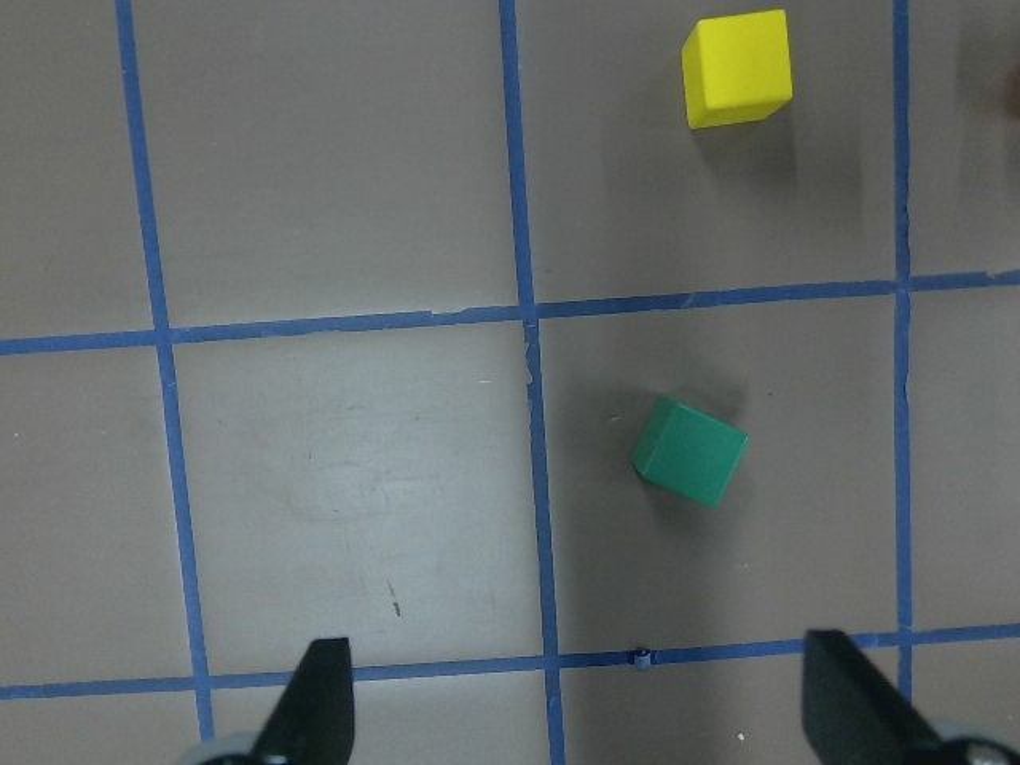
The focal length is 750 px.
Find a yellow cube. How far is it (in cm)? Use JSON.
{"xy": [735, 56], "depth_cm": 41.0}
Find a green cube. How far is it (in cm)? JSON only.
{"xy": [689, 453], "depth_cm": 44.0}
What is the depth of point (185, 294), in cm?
47.1
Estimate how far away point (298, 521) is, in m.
0.50
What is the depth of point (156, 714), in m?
0.52
